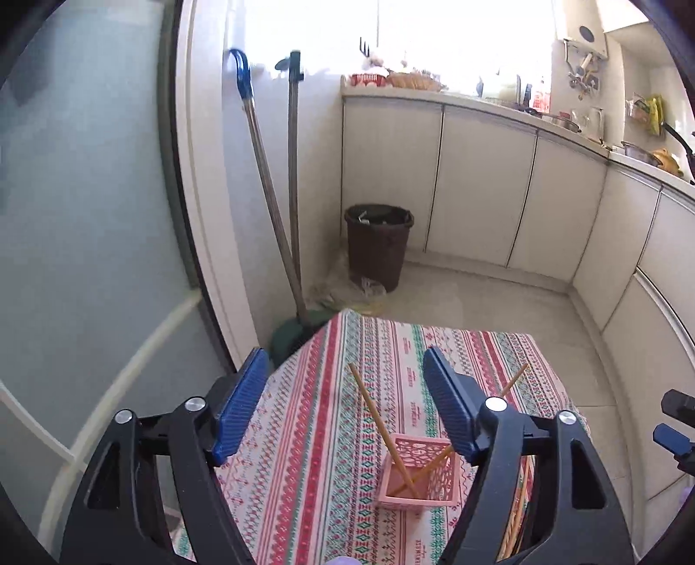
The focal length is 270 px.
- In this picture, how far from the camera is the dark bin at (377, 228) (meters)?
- 0.880 meters
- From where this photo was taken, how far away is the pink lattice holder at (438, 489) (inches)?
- 8.8 inches
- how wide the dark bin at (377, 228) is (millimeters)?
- 213 millimeters
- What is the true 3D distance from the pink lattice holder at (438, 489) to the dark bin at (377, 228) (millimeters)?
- 778 millimeters
